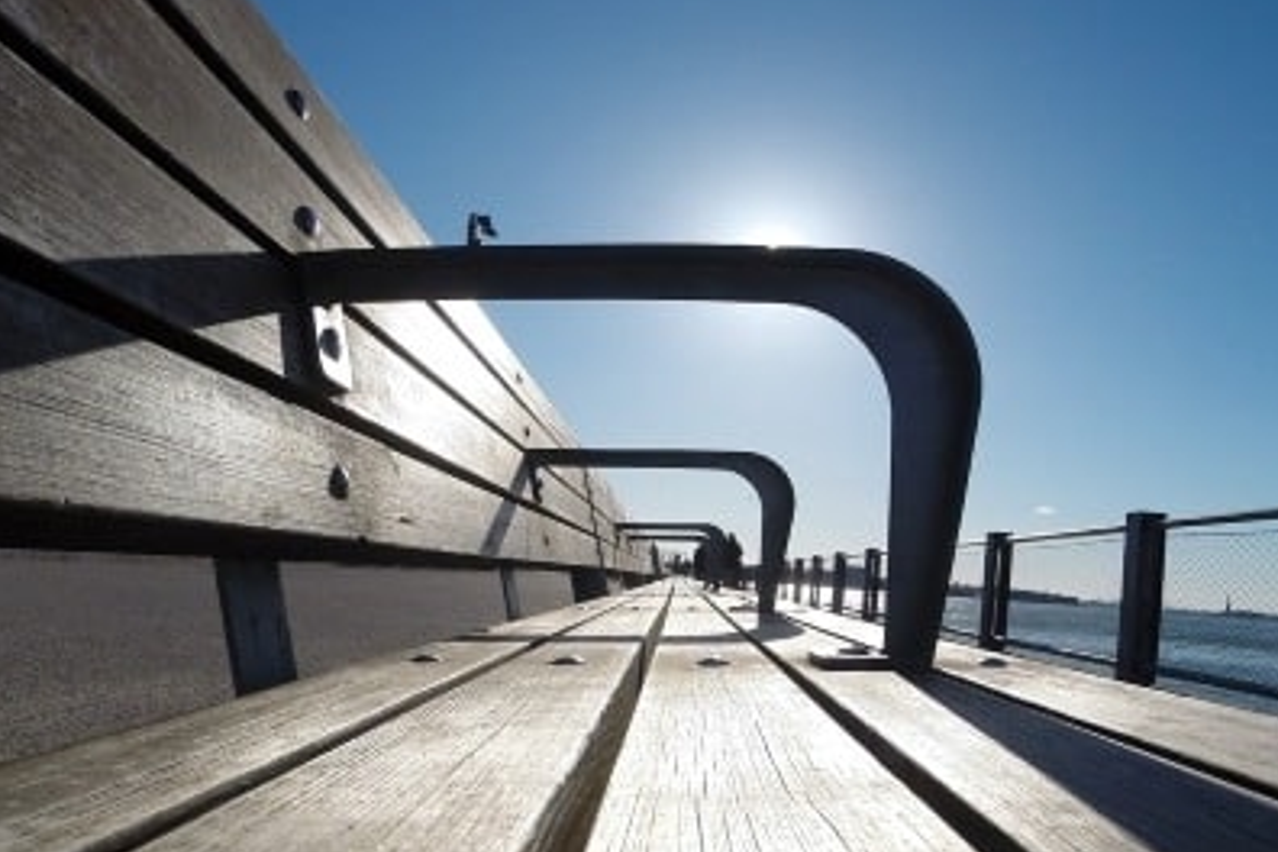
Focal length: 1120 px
The bench leg seen at (256, 624) measures 57 mm across.
Along the camera's viewing axis, the bench leg seen at (256, 624) is 1075 mm out.
